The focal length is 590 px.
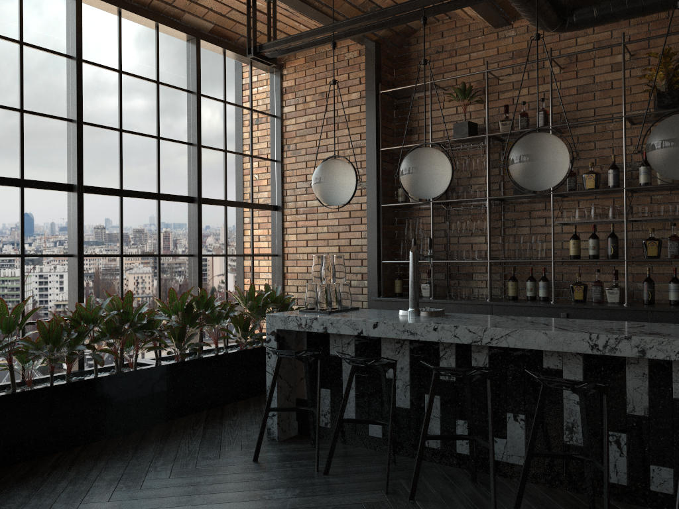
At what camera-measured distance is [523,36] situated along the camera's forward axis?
18.0 feet

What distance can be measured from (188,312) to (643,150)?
407cm

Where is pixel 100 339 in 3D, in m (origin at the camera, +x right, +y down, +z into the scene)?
(-1.75, 0.62, 4.31)

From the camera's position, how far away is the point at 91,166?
4.81 metres

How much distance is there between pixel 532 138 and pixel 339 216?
309cm

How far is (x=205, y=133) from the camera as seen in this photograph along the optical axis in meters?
5.83

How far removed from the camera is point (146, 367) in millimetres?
4563

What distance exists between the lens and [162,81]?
5.40m

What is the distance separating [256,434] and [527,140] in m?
2.77

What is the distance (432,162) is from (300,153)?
3.04 meters

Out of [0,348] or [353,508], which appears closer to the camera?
[353,508]

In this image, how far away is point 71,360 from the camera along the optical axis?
3.95 meters

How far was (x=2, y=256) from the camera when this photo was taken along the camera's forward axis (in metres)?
4.23

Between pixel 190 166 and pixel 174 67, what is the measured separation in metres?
0.92

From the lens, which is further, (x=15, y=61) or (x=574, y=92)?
(x=574, y=92)

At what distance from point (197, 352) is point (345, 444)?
1.79 metres

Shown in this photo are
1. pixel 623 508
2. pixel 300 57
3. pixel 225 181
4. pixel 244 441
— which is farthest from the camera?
pixel 300 57

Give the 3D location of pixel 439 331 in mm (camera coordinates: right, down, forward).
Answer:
(582, 446, 3426)

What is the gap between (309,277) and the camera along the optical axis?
21.1 ft

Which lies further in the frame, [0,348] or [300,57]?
[300,57]

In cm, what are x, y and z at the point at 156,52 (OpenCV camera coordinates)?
(-167, -184, 535)

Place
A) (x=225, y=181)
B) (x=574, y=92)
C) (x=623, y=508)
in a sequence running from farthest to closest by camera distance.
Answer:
1. (x=225, y=181)
2. (x=574, y=92)
3. (x=623, y=508)

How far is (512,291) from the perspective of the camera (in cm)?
531
